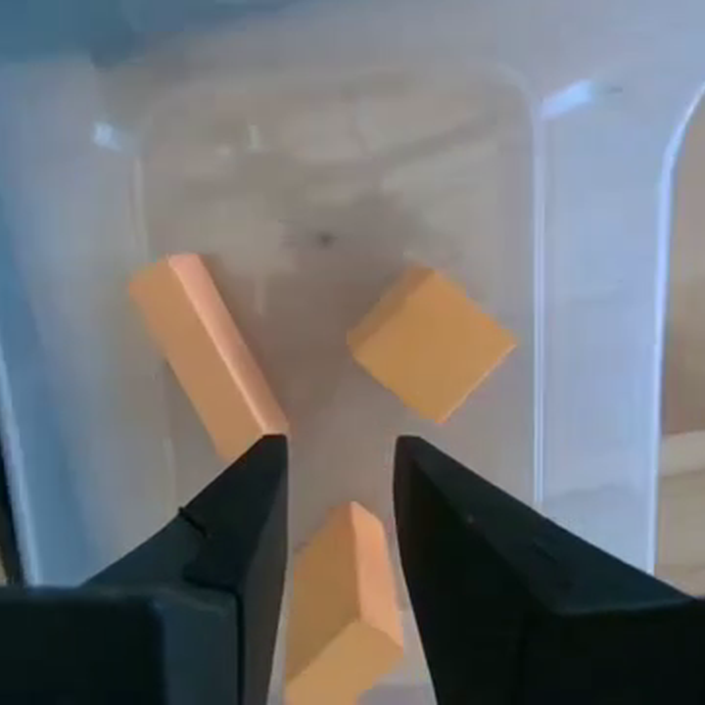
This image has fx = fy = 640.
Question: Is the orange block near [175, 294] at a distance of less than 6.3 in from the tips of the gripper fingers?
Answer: yes

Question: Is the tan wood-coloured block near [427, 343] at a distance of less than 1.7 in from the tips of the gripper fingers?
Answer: no

